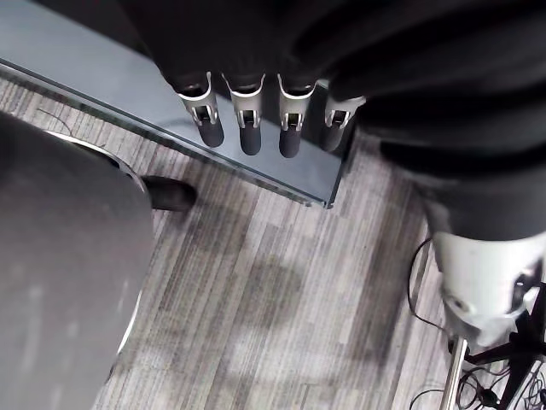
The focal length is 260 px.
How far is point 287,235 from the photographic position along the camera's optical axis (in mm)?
691

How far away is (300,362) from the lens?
717 millimetres

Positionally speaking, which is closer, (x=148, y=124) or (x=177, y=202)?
(x=148, y=124)

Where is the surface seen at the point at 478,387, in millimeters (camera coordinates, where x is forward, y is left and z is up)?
(1051, -799, -707)

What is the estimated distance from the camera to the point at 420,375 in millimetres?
901

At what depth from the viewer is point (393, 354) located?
84.8 centimetres

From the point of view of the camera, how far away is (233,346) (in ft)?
2.110

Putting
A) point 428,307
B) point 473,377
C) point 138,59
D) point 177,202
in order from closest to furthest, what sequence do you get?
point 138,59, point 177,202, point 428,307, point 473,377

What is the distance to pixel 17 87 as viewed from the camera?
0.460m

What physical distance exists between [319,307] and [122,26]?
73.6cm

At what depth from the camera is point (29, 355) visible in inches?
4.65

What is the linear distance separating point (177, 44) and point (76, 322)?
155mm

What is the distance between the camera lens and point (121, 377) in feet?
1.804

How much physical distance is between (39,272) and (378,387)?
977 mm

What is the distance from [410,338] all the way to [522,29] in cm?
102.5

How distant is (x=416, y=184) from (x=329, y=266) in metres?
0.683

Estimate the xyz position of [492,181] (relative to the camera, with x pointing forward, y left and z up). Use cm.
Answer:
(7.0, -5.6, 0.8)

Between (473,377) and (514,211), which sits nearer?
(514,211)

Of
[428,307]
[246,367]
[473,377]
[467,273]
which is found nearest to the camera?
[467,273]

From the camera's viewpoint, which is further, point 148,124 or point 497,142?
point 148,124

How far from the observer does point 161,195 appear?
522 mm

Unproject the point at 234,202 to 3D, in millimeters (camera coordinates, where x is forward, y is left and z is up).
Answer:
(632, 114, 24)

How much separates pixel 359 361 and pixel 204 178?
0.702 meters
